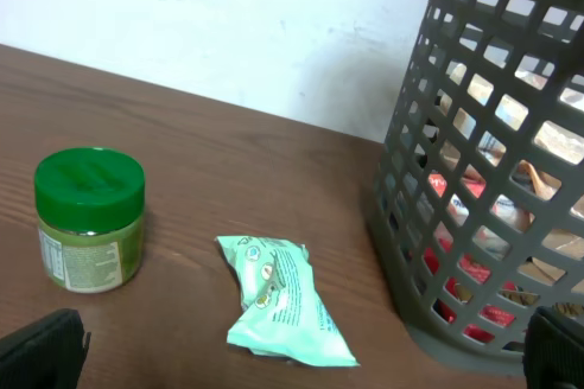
How far away does the mint-green packet at column 284, row 326 sit from the point where this was shot? Reply in plain English.
It's about 9.5 inches away.
For the log: distance between the mint-green packet at column 284, row 326 and the green-lidded jar at column 91, row 177? Reply in plain English.
Estimated: 6.1 inches.
How long is the green-lidded jar? Reply in plain English.
I make the green-lidded jar about 3.9 inches.
